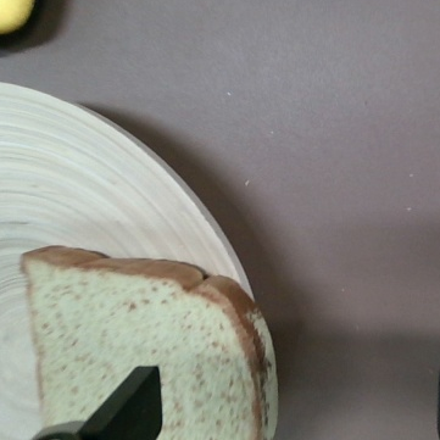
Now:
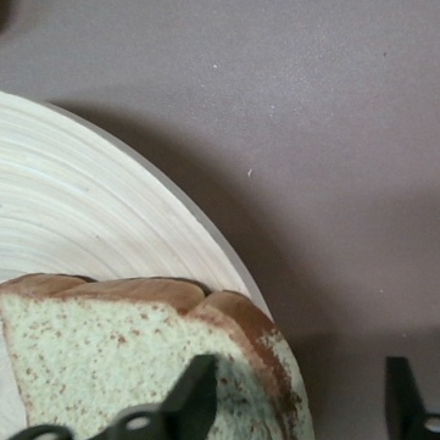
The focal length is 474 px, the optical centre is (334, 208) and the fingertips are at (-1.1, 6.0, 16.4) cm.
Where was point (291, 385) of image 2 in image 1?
[265, 352]
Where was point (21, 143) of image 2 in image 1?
[63, 138]
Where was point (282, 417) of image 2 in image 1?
[255, 375]
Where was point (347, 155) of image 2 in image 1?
[328, 178]
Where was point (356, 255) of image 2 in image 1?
[326, 259]
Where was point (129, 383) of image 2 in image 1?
[135, 341]
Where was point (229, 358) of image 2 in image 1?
[220, 327]
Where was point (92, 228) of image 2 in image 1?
[113, 214]
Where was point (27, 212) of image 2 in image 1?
[59, 195]
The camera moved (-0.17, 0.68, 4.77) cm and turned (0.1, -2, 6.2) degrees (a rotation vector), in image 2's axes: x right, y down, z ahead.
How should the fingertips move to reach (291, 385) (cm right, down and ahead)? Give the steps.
Match in image 1: (265, 352)
Lens distortion: small
Without the rotation = (265, 352) rotated by (-0.1, 2, -6.2) degrees = (298, 358)
Disparity in y = 358 - 385 = -27 px
Pixels from centre = 358 - 208 = 150 px
Depth = (focal length * move down - pixels from centre * move ahead) / disparity = (474 * 0.68 - 150 * 4.77) / (-27) = (322.32 - 715.5) / (-27) = -393.18 / (-27) = 14.6 cm
Right of the camera = (x - centre x) * depth / focal length = (291 - 334) * 14.6 / 474 = -1.3 cm
Down from the camera = (y - centre y) * depth / focal length = (385 - 208) * 14.6 / 474 = 5.5 cm
Offset = (right, down, depth) - fingertips = (-1.3, 5.5, 14.6) - (-1.1, 6.0, 16.4) = (-0.2, -0.5, -1.8) cm
Is that point where the fingertips would close? yes
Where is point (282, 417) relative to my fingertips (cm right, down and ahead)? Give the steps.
Match in image 1: (255, 375)
Lens distortion: small
Without the rotation = (255, 375) rotated by (-0.1, 2, -6.2) degrees = (290, 382)
Disparity in y = 382 - 417 = -35 px
Pixels from centre = 382 - 208 = 174 px
Depth = (focal length * move down - pixels from centre * move ahead) / disparity = (474 * 0.68 - 174 * 4.77) / (-35) = (322.32 - 829.98) / (-35) = -507.66 / (-35) = 14.5 cm
Right of the camera = (x - centre x) * depth / focal length = (282 - 334) * 14.5 / 474 = -1.6 cm
Down from the camera = (y - centre y) * depth / focal length = (417 - 208) * 14.5 / 474 = 6.4 cm
Offset = (right, down, depth) - fingertips = (-1.6, 6.4, 14.5) - (-1.1, 6.0, 16.4) = (-0.5, 0.4, -1.9) cm
Is that point where the fingertips would close? yes
